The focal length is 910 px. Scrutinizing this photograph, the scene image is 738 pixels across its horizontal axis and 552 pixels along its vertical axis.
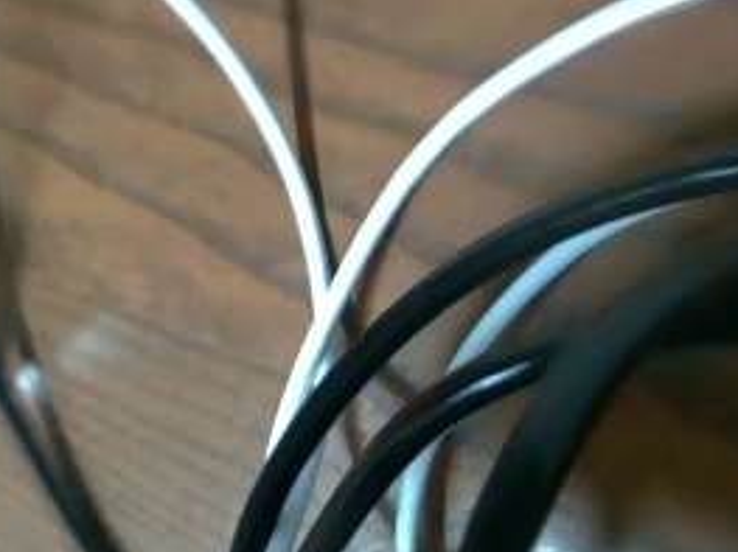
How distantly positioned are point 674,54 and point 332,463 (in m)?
0.07

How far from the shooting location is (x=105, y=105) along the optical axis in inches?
6.30

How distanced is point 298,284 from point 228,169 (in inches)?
0.90

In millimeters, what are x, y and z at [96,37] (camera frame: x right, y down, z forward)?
(-49, -43, 161)

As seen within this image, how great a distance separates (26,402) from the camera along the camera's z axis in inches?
6.72

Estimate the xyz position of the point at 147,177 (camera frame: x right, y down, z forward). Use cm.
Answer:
(-3.8, -1.7, 15.5)

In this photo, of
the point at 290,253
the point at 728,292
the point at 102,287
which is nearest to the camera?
the point at 728,292

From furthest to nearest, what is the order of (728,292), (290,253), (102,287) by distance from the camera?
(102,287), (290,253), (728,292)

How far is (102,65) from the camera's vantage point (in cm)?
16.1

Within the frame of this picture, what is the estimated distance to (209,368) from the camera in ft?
0.48

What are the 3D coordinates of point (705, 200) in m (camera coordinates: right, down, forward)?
(0.038, -0.008, 0.112)

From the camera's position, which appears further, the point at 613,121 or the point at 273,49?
the point at 273,49

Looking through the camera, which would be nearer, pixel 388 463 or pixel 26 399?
pixel 388 463

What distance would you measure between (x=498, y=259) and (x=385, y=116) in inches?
1.14

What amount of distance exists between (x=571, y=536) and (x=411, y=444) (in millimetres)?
23

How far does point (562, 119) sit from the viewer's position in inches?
4.75

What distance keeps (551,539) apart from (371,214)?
50 millimetres

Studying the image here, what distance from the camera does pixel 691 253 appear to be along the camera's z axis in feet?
0.36

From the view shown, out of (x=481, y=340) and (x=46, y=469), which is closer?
(x=481, y=340)

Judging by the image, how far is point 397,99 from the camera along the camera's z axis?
13.2cm

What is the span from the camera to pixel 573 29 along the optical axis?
4.73 inches

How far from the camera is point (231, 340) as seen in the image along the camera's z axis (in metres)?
0.15

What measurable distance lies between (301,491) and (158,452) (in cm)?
3.6
